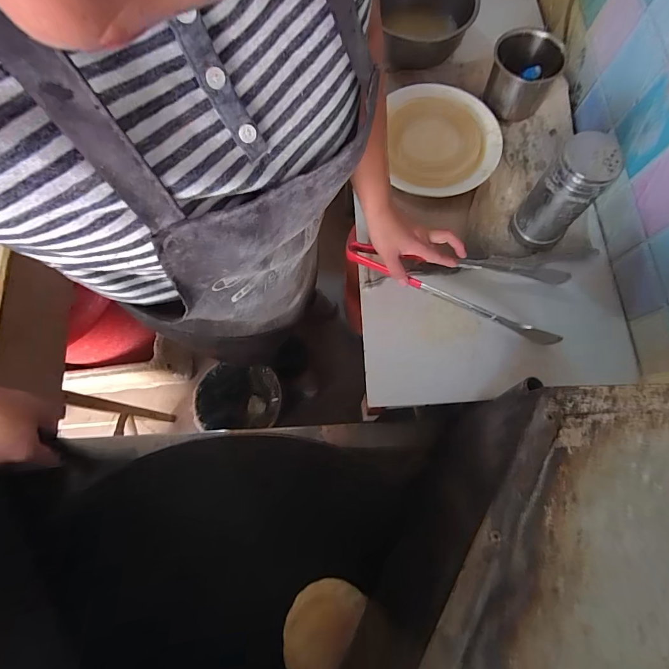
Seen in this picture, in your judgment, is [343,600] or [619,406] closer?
[619,406]

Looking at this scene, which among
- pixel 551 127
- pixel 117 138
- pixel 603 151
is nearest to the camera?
pixel 117 138

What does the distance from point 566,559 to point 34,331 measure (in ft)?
3.078

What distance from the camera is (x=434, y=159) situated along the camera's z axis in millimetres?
647

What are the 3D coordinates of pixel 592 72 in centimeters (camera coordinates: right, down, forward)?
(44.7, -45.4, 61.7)

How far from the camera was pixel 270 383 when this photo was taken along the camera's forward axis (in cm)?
109.8

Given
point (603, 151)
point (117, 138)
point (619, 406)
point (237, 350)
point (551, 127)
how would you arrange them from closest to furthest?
point (117, 138), point (619, 406), point (603, 151), point (551, 127), point (237, 350)

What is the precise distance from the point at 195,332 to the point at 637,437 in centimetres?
54.1

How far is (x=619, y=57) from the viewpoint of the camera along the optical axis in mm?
555

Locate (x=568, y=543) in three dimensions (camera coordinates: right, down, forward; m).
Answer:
(0.177, 0.158, 0.268)

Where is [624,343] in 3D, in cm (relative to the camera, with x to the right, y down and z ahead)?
(44.7, 1.3, 54.3)

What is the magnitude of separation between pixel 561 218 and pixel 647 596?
44.5 cm

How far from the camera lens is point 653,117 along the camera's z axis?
1.621 feet

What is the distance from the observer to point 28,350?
0.753 m

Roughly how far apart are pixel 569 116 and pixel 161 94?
74.0 centimetres

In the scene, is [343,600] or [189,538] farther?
[189,538]

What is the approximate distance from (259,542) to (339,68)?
694 millimetres

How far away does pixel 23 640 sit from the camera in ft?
1.553

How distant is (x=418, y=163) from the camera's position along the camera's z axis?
653 millimetres

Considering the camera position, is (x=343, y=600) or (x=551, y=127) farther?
(x=551, y=127)

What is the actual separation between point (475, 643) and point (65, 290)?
1.008 m

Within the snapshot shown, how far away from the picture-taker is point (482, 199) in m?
0.615

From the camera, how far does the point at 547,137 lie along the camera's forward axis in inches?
25.80
